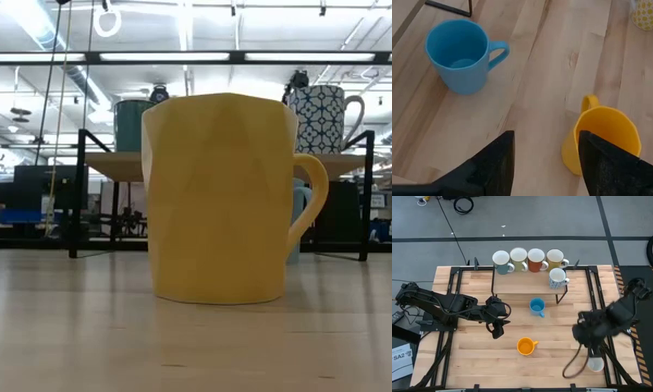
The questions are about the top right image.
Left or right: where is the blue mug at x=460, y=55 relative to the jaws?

left

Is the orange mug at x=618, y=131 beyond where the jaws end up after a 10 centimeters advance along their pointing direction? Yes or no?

yes

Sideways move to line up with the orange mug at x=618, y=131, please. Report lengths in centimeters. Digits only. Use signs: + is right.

+11.5

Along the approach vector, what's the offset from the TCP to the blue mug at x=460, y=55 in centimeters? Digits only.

30.1

